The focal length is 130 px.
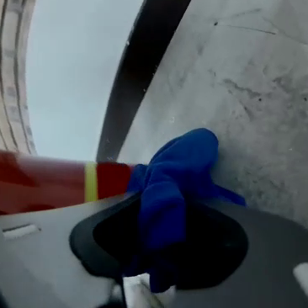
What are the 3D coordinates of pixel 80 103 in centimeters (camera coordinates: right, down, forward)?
(-20.8, -13.4, 31.0)

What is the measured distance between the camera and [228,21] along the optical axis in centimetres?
9.0

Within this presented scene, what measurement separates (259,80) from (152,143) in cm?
21.8

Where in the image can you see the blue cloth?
(181,162)

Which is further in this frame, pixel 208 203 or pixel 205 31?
pixel 205 31

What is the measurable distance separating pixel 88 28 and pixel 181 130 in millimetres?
288

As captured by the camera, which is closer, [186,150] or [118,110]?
[186,150]

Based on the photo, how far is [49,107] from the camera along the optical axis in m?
0.306

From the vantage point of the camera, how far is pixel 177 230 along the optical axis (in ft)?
0.283

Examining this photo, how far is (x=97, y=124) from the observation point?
37.5cm

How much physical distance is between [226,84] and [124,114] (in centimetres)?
30.3

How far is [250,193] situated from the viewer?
94 millimetres

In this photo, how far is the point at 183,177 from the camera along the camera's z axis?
0.343 feet

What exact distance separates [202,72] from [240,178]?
13.9 centimetres

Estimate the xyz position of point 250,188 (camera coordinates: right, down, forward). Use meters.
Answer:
(0.082, 0.033, 0.094)

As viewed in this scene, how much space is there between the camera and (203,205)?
0.082 m

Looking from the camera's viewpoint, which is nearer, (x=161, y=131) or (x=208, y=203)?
(x=208, y=203)

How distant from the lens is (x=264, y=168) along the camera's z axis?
8.3cm
